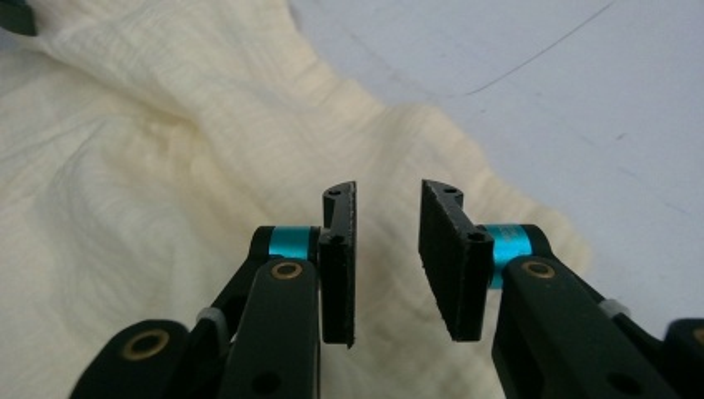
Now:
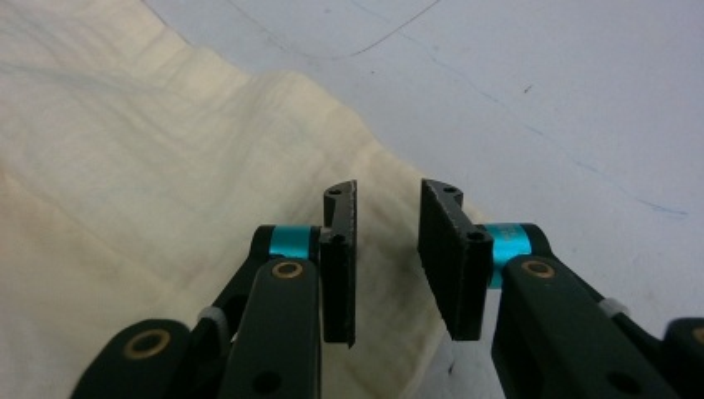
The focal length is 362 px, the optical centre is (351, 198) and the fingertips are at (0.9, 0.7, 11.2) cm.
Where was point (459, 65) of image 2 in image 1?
[559, 110]
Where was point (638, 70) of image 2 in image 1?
out of view
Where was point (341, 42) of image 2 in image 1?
[455, 83]
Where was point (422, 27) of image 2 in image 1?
[526, 75]
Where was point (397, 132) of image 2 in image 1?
[507, 162]
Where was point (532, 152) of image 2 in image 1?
[624, 190]
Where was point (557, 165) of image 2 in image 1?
[646, 203]
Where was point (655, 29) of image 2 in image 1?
out of view
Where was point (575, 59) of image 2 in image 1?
[667, 111]
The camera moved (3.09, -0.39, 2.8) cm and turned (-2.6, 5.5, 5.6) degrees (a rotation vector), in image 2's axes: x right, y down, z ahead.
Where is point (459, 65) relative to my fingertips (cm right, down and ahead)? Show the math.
In image 1: (559, 110)
Lens distortion: small
Without the rotation = (559, 110) rotated by (2.6, -5.5, -5.6) degrees = (508, 79)
Disparity in x = 508 - 459 = 49 px
Pixels from centre = 508 - 351 = 157 px
Depth = (focal length * move right - pixels from centre * move ahead) / disparity = (362 * 3.09 - 157 * 2.8) / 49 = (1118.58 - 439.6) / 49 = 678.98 / 49 = 13.9 cm
Right of the camera = (x - centre x) * depth / focal length = (459 - 351) * 13.9 / 362 = 4.1 cm
Down from the camera = (y - centre y) * depth / focal length = (65 - 198) * 13.9 / 362 = -5.1 cm
From the fingertips = (right, down, depth) - fingertips = (4.1, -5.1, 13.9) - (0.9, 0.7, 11.2) = (3.2, -5.8, 2.7) cm
Between the fingers? no
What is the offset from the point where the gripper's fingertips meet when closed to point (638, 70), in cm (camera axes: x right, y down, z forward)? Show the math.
In image 1: out of view, so can't triangulate
Depth by eye: about 13.2 cm
Right of the camera = (x - centre x) * depth / focal length = (638 - 351) * 13.2 / 362 = 10.5 cm
Down from the camera = (y - centre y) * depth / focal length = (70 - 198) * 13.2 / 362 = -4.7 cm
From the fingertips = (right, down, depth) - fingertips = (10.5, -4.7, 13.2) - (0.9, 0.7, 11.2) = (9.6, -5.4, 2.0) cm
Between the fingers? no
